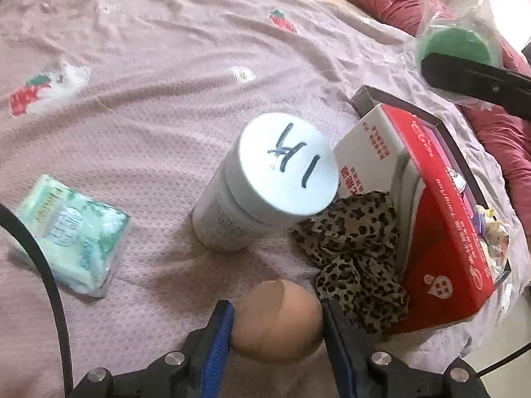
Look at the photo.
The width across the tan soft ball works out to 1.4 inches.
The depth of the green tissue pack is 4.7 inches.
Weighing the tan soft ball against the leopard-print cloth at (x=349, y=240) for camera distance, the nearer is the tan soft ball.
